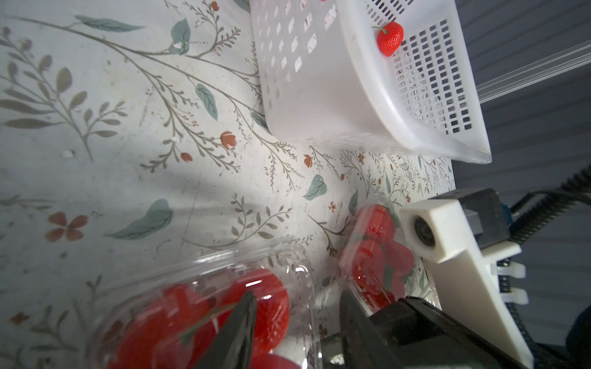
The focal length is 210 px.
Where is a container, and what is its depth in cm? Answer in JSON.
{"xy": [140, 339], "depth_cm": 7.7}
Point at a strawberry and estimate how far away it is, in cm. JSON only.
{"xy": [391, 35], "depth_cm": 31.9}
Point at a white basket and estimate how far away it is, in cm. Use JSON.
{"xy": [343, 96], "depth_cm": 8.9}
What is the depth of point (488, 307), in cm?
10.6
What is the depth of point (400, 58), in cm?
35.2
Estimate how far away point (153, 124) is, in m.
0.11
